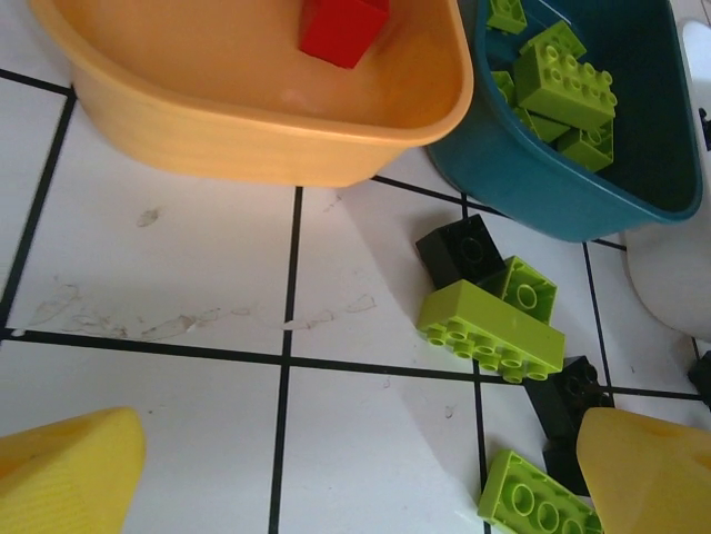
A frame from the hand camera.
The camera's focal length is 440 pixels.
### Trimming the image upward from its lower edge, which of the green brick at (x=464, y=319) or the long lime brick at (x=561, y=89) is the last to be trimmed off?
the long lime brick

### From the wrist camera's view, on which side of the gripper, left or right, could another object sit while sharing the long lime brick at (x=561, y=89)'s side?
right

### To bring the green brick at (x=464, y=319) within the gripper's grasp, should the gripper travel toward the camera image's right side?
yes

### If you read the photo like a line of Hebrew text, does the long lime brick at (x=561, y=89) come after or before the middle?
before

